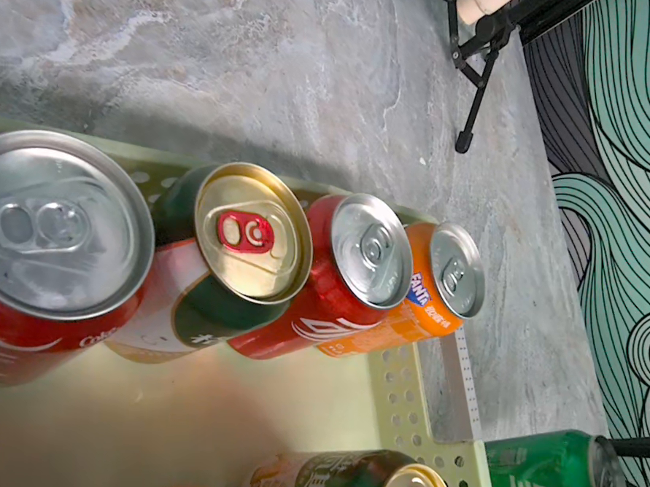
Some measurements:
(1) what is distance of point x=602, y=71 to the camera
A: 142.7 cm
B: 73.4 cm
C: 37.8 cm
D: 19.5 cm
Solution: B
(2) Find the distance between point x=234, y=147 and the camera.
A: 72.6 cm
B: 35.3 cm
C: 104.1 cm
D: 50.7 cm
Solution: B
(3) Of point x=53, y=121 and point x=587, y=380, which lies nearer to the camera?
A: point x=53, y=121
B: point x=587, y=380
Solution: A
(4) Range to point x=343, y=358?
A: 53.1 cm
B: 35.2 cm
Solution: B
